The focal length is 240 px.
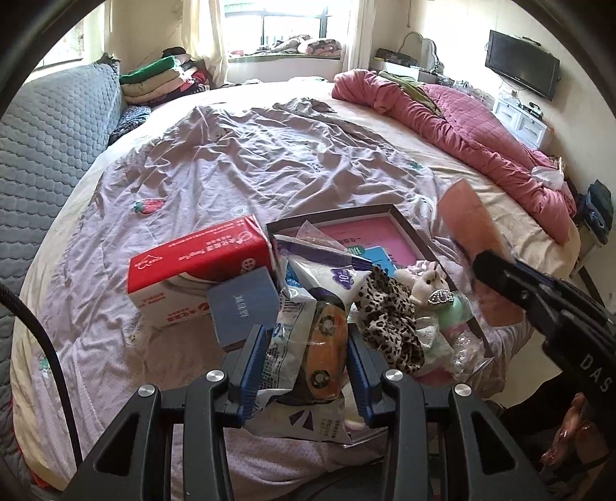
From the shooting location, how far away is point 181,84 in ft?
3.78

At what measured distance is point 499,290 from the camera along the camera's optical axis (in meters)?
0.10

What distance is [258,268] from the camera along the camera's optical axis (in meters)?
0.26

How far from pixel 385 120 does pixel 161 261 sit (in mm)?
1008

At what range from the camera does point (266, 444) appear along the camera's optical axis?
195 millimetres

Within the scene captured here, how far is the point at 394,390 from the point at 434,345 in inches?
7.35

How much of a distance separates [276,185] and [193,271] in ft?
0.97

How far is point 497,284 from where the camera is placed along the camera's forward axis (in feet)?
0.33

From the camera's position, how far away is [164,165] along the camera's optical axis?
489 mm

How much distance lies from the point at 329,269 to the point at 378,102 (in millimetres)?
1093

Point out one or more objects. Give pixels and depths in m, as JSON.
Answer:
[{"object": "red-and-white tissue pack", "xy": [200, 270], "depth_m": 0.240}, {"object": "pinkish wrapped pack", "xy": [468, 227], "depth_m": 0.117}, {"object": "wrinkled lilac sheet", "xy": [250, 166], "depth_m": 0.508}, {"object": "leopard-print cloth", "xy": [389, 308], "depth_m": 0.216}, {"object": "small blue box", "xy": [243, 308], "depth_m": 0.234}, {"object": "shallow tray", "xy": [408, 227], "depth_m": 0.363}]

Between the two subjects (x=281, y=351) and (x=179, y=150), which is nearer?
(x=281, y=351)

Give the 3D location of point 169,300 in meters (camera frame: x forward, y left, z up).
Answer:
(0.239, 0.157, -0.036)

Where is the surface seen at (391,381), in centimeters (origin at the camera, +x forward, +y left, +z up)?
(7.4, -3.1, -4.0)

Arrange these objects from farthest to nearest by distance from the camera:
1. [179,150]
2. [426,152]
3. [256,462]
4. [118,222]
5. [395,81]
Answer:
[395,81]
[426,152]
[179,150]
[118,222]
[256,462]

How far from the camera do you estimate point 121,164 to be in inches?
18.79

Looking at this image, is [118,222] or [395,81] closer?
[118,222]

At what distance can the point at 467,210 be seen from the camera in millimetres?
114
